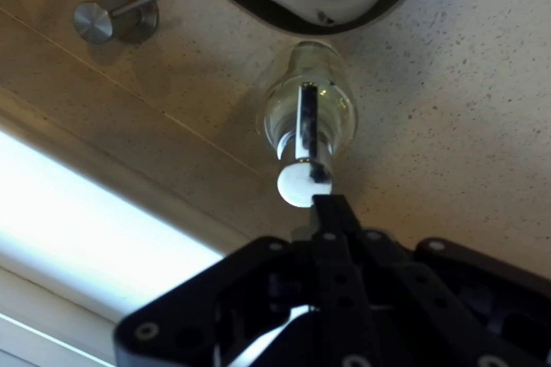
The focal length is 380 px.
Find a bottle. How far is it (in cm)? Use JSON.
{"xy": [307, 116], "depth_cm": 19.7}
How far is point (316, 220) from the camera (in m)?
0.145
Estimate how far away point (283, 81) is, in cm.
25.3
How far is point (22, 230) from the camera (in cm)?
25.7
